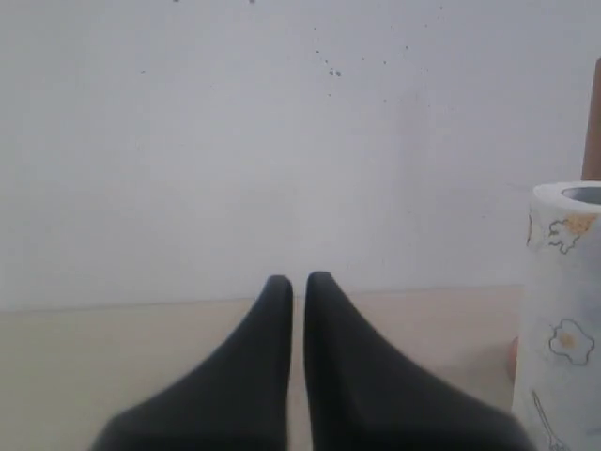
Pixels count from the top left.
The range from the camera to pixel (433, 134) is 25 in.
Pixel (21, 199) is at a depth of 26 in.
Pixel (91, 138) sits 25 in from the camera.
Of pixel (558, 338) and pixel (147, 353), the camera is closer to pixel (558, 338).
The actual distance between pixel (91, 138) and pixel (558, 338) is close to 23 in.
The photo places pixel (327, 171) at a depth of 25 in.
